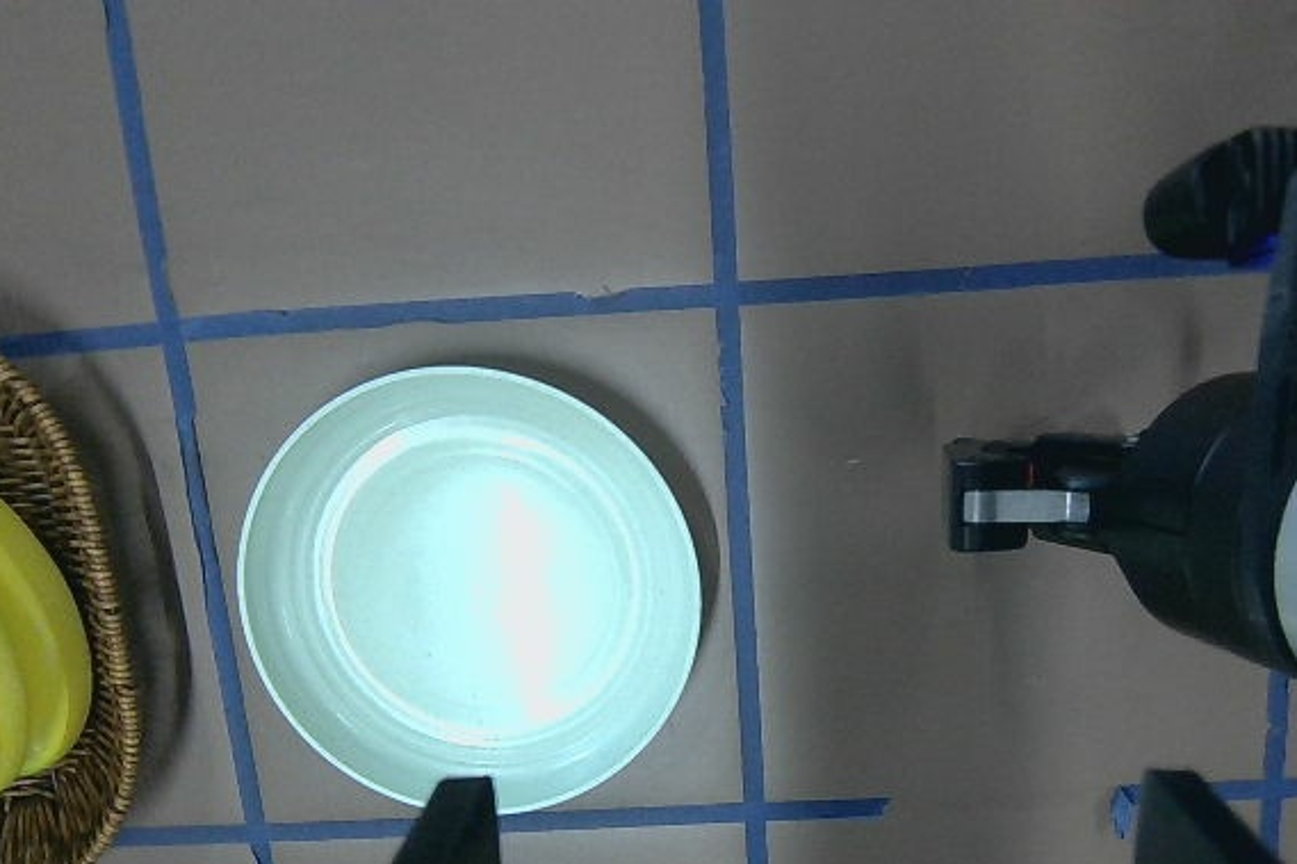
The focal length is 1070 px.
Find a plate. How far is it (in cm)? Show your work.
Location: (470, 575)
Endpoints: (237, 569), (699, 604)
Apparent size = sqrt((699 - 237)^2 + (604 - 569)^2) = 463 px
Real size ≈ 19.7 cm
Distance from the camera = focal length * real size / apparent size = 1070 * 19.7 / 463 = 45.5 cm
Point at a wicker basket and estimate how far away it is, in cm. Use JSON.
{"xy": [53, 819], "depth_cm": 48.8}
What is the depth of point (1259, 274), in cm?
43.5
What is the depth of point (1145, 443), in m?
0.285
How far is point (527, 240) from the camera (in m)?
0.438
